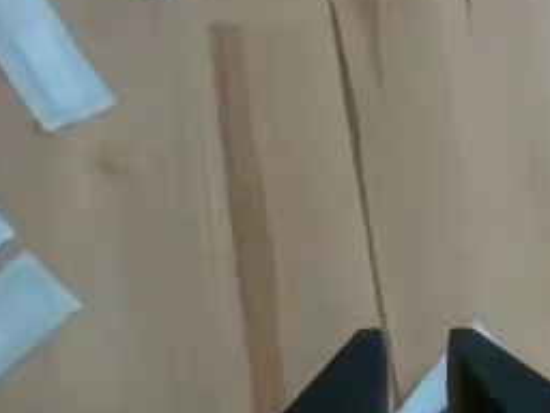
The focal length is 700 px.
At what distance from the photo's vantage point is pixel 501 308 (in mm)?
230

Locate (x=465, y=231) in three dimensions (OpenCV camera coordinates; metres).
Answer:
(0.066, 0.008, 0.235)

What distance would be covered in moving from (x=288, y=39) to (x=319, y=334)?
99 mm

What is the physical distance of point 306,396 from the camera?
0.260 feet

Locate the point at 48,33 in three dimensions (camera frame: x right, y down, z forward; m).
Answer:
(-0.067, -0.051, 0.223)

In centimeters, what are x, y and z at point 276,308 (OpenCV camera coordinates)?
(0.1, 3.1, 21.4)

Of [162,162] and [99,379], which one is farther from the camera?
[162,162]

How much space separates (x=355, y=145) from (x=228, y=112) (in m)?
0.04

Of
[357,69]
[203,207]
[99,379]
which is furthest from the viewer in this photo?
[357,69]

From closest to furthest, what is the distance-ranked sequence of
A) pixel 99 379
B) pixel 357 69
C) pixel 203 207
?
pixel 99 379, pixel 203 207, pixel 357 69

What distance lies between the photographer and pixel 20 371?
19.4cm

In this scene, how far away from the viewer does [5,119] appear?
21.3cm

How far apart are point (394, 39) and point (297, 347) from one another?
0.376 ft

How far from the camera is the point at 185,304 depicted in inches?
8.21

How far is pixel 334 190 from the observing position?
0.23 meters

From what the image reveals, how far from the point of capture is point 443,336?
22.3cm

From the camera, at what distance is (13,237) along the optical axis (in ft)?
0.67

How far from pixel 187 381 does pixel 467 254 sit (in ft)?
0.33

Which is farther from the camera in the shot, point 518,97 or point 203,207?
point 518,97

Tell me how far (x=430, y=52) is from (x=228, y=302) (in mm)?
117

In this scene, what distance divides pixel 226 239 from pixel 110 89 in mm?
57

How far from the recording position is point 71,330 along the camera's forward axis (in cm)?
20.0

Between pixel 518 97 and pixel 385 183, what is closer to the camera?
pixel 385 183
